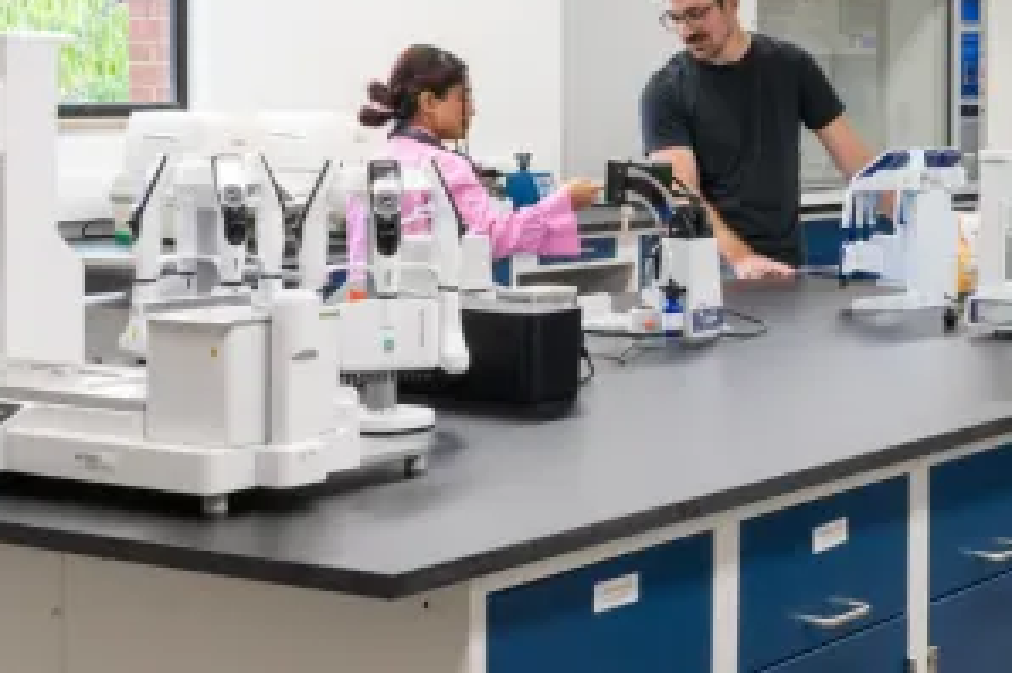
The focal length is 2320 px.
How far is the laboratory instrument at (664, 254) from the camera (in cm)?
395.5
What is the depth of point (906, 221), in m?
4.57
